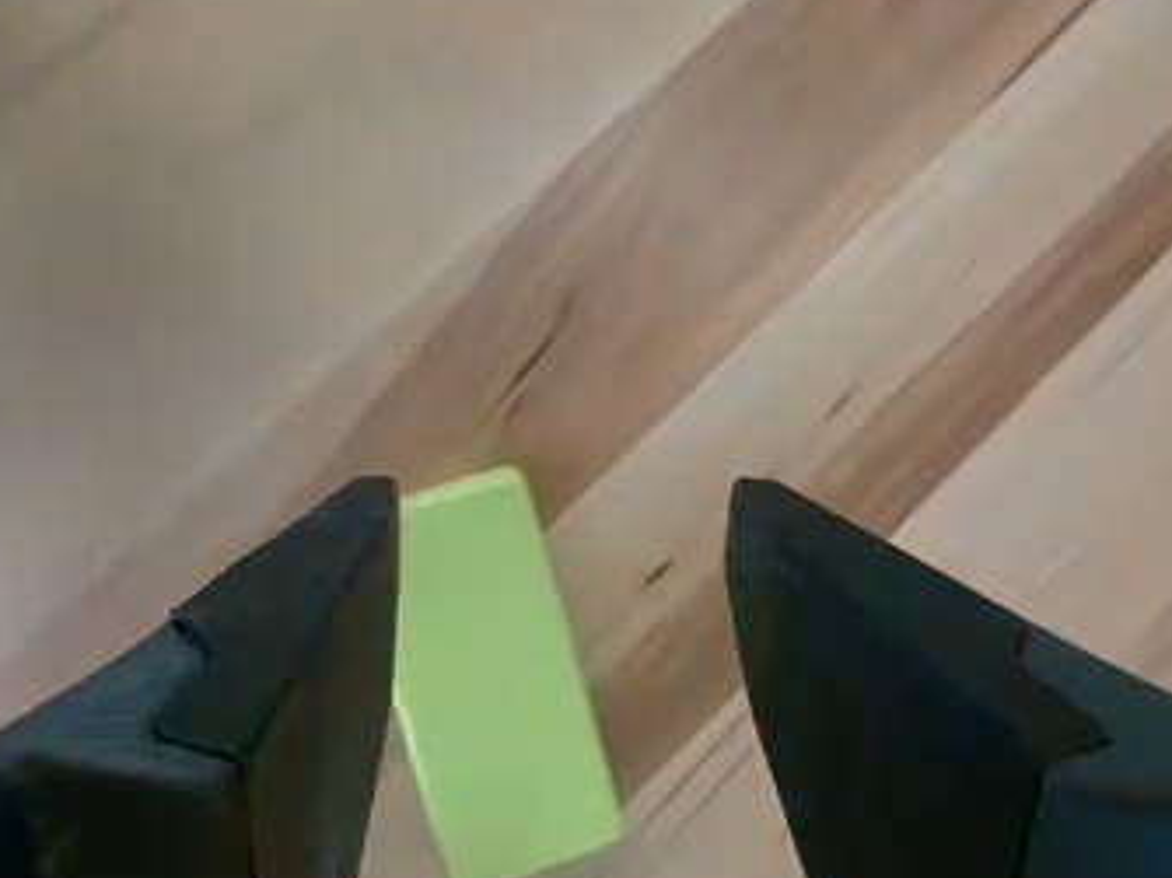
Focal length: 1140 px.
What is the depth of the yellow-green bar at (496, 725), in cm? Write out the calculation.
Physical size: about 6.4 cm
Edges: (430, 490), (539, 874)
Size in pixels = sqrt((539 - 430)^2 + (874 - 490)^2) = 399 px
Distance = focal length * physical size / size in pixels = 1140 * 6.4 / 399 = 18.3 cm
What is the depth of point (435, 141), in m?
0.186
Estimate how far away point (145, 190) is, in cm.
17.8
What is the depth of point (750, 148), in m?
0.195
